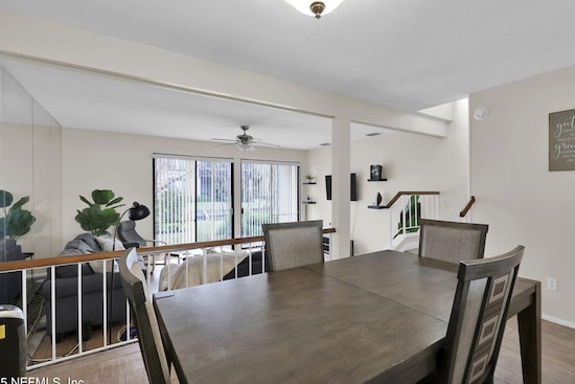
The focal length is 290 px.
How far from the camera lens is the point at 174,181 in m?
6.09

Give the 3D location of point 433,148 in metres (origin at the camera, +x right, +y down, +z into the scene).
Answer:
(2.32, -0.70, 4.49)

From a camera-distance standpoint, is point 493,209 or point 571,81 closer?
point 571,81

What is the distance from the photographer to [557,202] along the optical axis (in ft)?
8.48

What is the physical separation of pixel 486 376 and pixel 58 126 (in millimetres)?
5970

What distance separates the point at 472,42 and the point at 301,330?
227cm

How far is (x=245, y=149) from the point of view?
4.91m

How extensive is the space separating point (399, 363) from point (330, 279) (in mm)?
796

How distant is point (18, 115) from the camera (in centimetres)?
297

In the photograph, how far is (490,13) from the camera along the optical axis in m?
1.68

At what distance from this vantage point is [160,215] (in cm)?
595

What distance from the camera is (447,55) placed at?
2.27 metres

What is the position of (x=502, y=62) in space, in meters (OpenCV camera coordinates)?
(1.85, -1.12, 2.38)

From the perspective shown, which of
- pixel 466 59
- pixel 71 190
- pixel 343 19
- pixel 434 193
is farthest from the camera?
pixel 71 190

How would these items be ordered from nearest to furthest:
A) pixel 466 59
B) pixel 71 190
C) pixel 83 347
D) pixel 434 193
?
pixel 466 59
pixel 83 347
pixel 434 193
pixel 71 190

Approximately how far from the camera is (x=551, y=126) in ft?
8.53

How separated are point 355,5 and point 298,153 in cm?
592

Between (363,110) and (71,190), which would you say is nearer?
(363,110)

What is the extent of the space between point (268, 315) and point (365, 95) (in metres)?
2.76

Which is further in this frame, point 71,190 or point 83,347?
point 71,190

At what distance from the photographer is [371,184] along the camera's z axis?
5.73m

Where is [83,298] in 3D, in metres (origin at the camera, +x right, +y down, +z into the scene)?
(-2.01, 1.05, 3.07)

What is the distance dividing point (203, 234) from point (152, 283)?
5.99 ft
